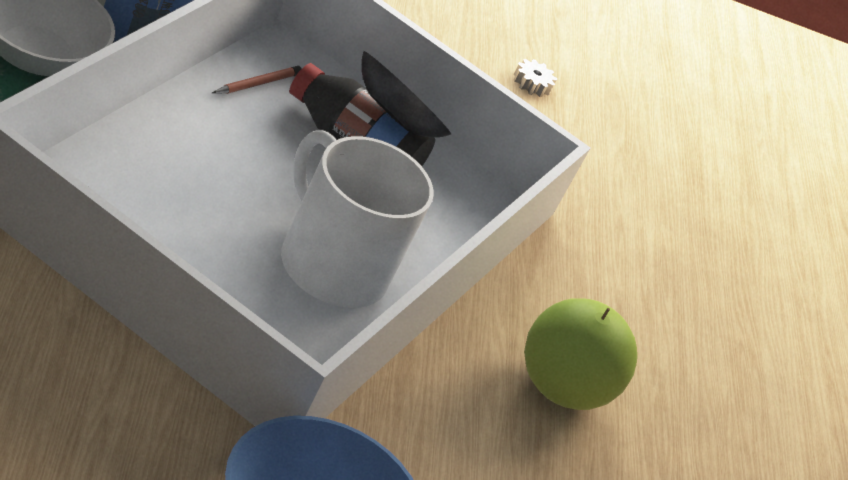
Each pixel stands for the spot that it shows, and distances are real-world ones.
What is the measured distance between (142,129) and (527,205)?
30.0cm

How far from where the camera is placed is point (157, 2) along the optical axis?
1484 millimetres

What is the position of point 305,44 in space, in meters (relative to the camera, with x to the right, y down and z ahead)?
(-0.101, -0.166, 1.612)

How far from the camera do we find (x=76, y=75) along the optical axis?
1.355 meters

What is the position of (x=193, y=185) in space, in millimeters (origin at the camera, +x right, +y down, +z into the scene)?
(-173, -41, 1424)

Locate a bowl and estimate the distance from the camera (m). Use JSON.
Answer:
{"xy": [52, 33], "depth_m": 1.492}

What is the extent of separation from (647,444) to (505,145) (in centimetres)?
29.2

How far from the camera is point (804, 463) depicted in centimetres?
146.1

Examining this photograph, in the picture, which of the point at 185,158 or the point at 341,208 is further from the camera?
the point at 185,158

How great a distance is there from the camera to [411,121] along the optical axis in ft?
4.730

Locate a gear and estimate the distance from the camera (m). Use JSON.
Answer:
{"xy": [534, 78], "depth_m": 1.691}

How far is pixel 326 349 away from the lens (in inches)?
53.08

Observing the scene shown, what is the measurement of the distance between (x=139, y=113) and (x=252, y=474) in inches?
14.36

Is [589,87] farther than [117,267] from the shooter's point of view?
Yes

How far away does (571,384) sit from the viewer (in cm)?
135.9

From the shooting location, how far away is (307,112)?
60.77 inches

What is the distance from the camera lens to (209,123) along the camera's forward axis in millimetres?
1485

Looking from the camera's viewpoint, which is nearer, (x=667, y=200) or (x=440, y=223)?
(x=440, y=223)

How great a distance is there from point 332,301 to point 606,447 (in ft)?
0.746
